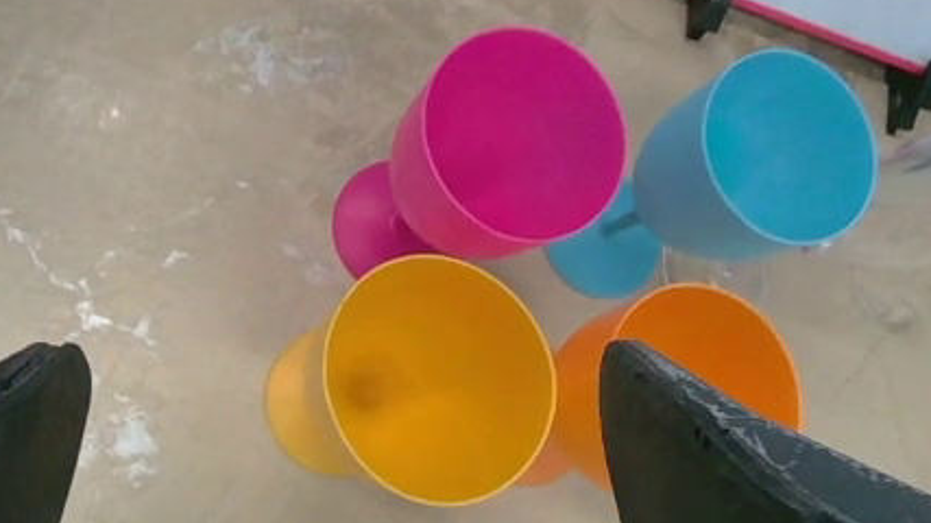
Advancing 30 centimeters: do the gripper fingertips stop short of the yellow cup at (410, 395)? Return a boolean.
False

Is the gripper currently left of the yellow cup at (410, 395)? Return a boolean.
True

